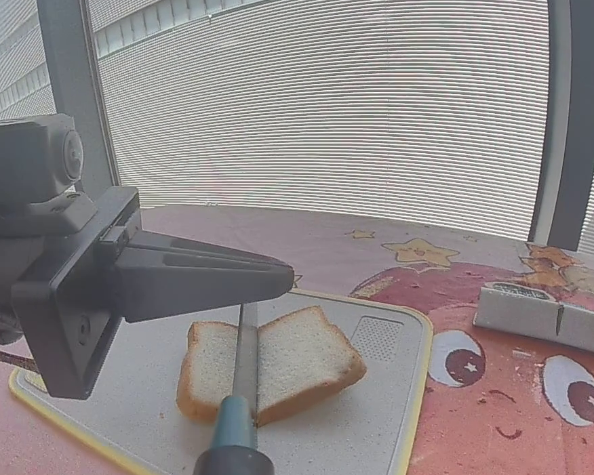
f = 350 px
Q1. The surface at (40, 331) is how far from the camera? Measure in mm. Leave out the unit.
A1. 88

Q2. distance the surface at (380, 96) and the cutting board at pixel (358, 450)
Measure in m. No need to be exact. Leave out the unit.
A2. 0.85

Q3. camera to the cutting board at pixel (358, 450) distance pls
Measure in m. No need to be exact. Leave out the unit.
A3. 0.14

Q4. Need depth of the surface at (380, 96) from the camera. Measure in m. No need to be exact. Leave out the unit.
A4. 0.85

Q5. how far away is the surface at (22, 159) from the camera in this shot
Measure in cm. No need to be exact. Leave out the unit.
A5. 10

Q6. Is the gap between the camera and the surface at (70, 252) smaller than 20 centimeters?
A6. Yes

